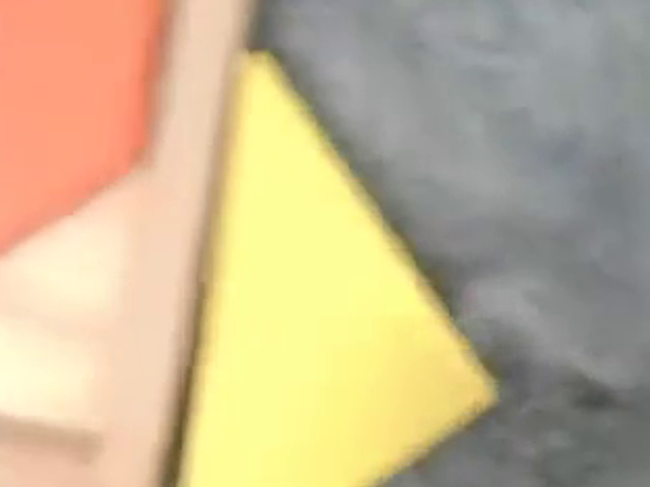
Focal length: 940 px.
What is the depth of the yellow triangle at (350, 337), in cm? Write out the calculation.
Real size ≈ 4.5 cm
Opposite edges: (203, 316), (472, 355)
Size in pixels = √((472 − 203)² + (355 − 316)²) = 272 px
Depth = focal length × real size ÷ size in pixels = 940 × 4.5 ÷ 272 = 15.6 cm
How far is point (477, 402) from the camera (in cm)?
16.0
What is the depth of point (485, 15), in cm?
16.1
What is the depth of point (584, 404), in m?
0.17
